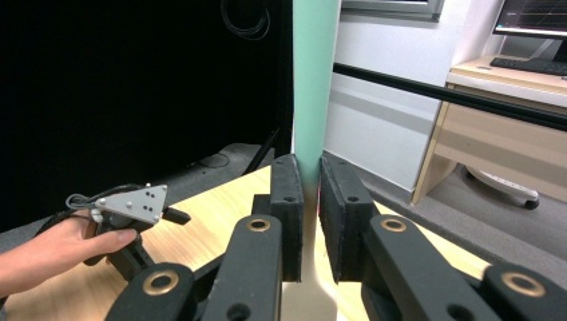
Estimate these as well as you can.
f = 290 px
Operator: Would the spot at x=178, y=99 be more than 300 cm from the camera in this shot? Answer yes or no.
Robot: no
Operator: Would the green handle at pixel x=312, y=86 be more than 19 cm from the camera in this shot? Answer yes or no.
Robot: no
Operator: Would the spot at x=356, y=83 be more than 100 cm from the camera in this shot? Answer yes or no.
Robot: yes
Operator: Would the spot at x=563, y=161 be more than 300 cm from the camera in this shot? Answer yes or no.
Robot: no
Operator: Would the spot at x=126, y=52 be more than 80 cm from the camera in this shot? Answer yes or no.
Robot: yes
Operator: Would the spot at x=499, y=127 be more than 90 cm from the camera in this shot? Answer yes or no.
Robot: yes
